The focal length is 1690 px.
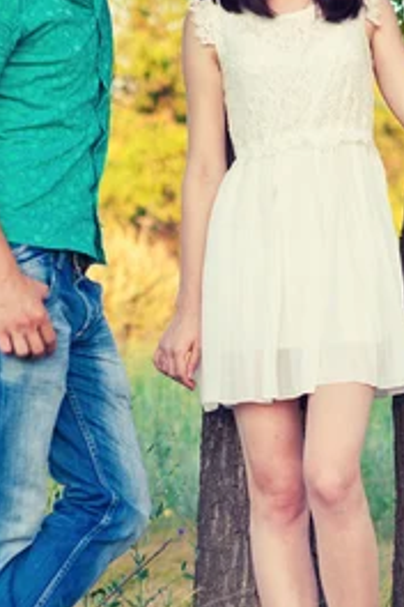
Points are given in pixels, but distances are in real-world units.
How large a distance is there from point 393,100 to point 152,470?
488cm

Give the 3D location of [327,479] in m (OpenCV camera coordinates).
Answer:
(0.26, 0.37, 3.52)

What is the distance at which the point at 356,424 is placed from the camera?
355cm

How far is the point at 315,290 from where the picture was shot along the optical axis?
359 cm

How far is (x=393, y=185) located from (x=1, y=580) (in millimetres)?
19339

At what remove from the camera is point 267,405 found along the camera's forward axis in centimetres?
364

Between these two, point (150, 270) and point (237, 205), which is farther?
point (150, 270)

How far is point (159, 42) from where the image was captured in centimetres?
1917

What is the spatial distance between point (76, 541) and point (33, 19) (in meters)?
1.07

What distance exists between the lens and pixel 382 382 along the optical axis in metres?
3.64

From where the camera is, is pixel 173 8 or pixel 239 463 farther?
pixel 173 8

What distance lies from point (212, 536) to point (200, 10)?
1263mm

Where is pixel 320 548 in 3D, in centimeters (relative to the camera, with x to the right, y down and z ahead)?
(25, 52, 362)

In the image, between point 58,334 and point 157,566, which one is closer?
point 58,334

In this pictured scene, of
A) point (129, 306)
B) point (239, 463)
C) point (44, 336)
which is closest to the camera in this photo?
point (44, 336)

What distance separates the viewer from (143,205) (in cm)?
1866

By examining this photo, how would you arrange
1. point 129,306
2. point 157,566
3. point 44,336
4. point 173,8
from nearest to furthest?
point 44,336
point 157,566
point 129,306
point 173,8

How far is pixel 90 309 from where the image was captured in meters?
3.49

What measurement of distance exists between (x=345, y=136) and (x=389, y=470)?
5033 millimetres

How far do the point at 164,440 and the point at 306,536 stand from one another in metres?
4.70

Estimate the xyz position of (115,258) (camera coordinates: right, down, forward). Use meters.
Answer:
(-0.81, -0.42, 15.99)

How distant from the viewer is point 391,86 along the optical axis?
376 centimetres

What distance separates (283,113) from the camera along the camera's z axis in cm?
368
